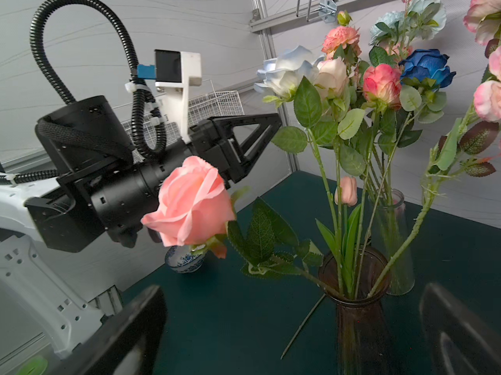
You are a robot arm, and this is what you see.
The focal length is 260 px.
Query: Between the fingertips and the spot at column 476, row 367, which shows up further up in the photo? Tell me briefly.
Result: In the photo, the fingertips appear further up.
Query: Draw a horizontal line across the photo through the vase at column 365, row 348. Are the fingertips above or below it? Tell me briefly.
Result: In the photo, the fingertips are above the vase at column 365, row 348.
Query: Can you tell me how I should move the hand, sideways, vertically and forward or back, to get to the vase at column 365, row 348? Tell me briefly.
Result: 10.6 cm right, 30.8 cm down and 15.4 cm forward to get there.
